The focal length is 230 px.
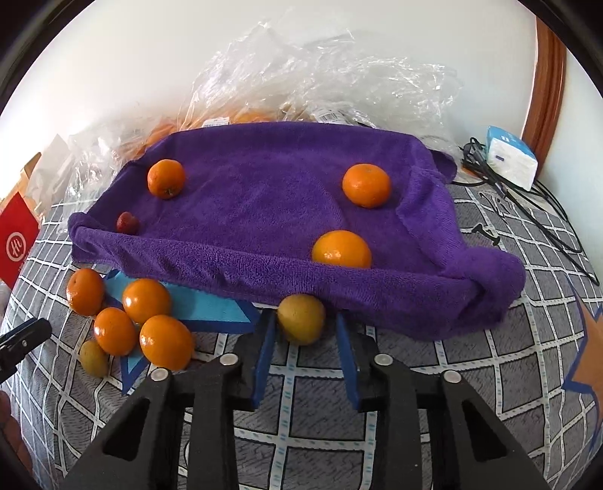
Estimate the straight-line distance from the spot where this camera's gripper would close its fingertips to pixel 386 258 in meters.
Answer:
0.068

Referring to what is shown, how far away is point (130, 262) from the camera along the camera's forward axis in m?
0.139

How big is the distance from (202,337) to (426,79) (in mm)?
373

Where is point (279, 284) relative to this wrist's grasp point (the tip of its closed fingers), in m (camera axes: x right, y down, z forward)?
(-0.015, -0.022, -0.010)

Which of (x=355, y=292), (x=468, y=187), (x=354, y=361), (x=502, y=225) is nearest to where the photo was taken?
(x=354, y=361)

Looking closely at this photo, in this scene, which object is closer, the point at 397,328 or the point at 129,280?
the point at 397,328

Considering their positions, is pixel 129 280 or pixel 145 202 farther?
pixel 145 202

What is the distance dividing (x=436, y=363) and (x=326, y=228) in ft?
0.385

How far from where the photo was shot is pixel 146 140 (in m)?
0.269

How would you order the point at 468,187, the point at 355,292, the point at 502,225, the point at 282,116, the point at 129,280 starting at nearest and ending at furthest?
the point at 355,292, the point at 129,280, the point at 502,225, the point at 468,187, the point at 282,116

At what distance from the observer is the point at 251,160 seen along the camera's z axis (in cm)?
24.4

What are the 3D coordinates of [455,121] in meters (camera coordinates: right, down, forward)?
(0.291, -0.264, 0.326)

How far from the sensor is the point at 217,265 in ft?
0.391

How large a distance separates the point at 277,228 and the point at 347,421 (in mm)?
135

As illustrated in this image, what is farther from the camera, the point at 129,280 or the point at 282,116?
the point at 282,116

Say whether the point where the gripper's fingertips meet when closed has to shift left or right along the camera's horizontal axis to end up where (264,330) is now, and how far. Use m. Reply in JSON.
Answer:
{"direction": "left", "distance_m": 0.019}

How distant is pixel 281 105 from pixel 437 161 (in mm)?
243

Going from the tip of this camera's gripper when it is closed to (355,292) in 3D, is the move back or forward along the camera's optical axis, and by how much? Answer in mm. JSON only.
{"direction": "back", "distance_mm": 18}

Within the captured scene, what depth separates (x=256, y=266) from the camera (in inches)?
4.49

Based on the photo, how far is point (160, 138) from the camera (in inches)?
11.88

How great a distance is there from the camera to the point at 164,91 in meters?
0.315

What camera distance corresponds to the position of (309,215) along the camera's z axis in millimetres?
179

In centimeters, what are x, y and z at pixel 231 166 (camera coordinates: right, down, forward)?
(-8.3, -10.1, 23.7)

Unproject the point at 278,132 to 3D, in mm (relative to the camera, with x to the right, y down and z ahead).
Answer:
(-33, -149, 249)

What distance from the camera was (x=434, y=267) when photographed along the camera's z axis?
0.450 ft

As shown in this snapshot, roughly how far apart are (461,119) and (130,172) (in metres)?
0.552

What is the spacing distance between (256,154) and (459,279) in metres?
0.243
